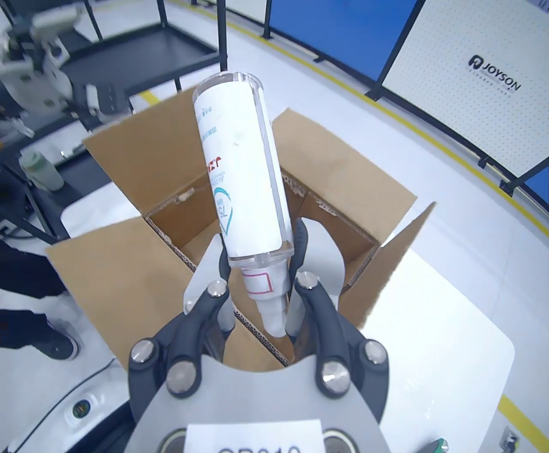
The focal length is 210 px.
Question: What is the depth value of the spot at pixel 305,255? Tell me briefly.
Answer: Relative to the camera, the spot at pixel 305,255 sits at a depth of 100 millimetres.

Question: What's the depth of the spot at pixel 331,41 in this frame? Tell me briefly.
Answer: The range from the camera to the spot at pixel 331,41 is 1970 millimetres.

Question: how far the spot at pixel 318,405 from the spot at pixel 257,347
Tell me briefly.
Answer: Straight-line distance, the spot at pixel 318,405 to the spot at pixel 257,347: 217 millimetres.

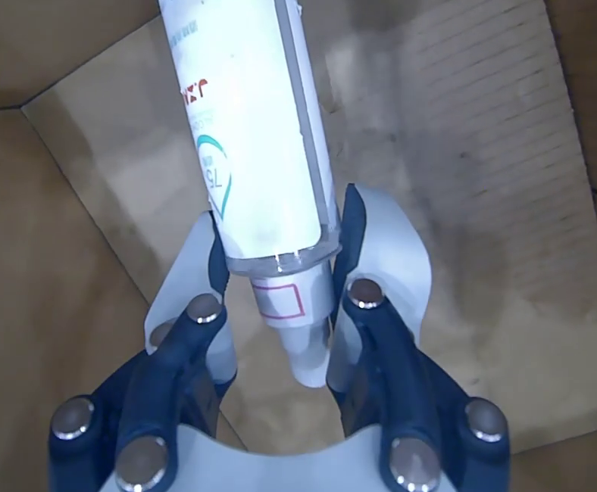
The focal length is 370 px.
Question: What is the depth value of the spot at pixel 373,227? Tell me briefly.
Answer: Relative to the camera, the spot at pixel 373,227 sits at a depth of 103 millimetres.

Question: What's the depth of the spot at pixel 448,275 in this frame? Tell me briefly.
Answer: The range from the camera to the spot at pixel 448,275 is 186 millimetres.

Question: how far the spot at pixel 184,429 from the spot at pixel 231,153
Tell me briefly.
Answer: Straight-line distance, the spot at pixel 184,429 to the spot at pixel 231,153: 63 millimetres.

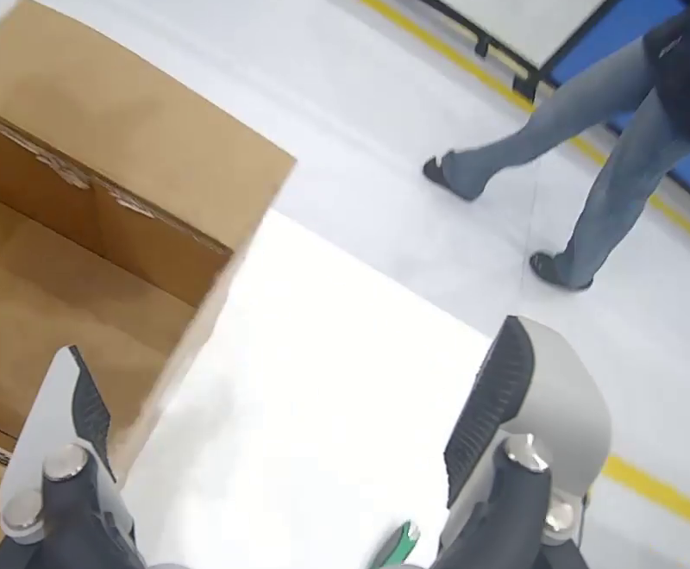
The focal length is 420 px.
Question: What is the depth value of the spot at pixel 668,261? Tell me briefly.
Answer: Relative to the camera, the spot at pixel 668,261 sits at a depth of 2168 millimetres.

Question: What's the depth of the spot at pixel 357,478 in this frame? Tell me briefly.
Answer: The range from the camera to the spot at pixel 357,478 is 500 millimetres.

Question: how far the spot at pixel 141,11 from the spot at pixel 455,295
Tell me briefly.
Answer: Straight-line distance, the spot at pixel 141,11 to the spot at pixel 455,295: 1560 millimetres.

